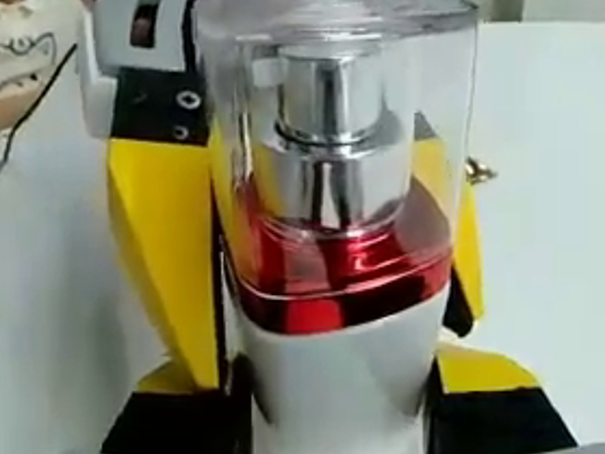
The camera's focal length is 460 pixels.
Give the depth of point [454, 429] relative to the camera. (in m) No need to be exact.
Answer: ~0.08 meters
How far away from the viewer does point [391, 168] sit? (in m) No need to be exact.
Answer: ~0.07 meters
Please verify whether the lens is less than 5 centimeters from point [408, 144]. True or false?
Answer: False
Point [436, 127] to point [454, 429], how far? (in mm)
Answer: ~55 millimeters
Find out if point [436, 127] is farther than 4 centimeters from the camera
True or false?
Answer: True
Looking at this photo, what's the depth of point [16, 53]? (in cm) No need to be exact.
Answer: ~76 centimeters
